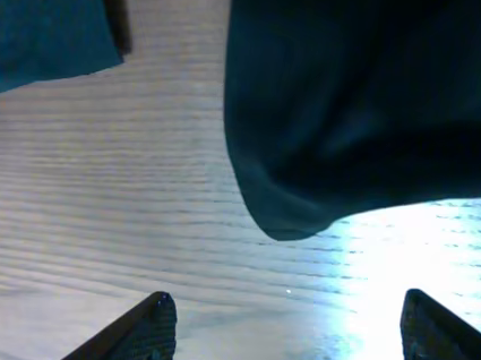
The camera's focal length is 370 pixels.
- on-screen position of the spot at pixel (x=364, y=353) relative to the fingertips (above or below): below
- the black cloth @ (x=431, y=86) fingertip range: 8.6 centimetres
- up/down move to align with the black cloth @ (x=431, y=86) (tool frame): 4.6 centimetres up
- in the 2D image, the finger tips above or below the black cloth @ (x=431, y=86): below
